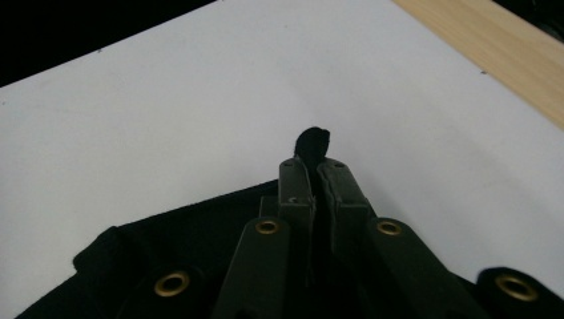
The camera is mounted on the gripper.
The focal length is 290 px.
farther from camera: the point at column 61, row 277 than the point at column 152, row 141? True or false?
False.

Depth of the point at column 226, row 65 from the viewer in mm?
235

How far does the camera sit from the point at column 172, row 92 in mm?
227

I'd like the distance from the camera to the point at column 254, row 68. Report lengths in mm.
231

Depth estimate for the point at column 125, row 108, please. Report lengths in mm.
223

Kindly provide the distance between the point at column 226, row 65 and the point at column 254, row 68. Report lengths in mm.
24

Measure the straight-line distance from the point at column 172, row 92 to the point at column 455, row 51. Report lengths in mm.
222

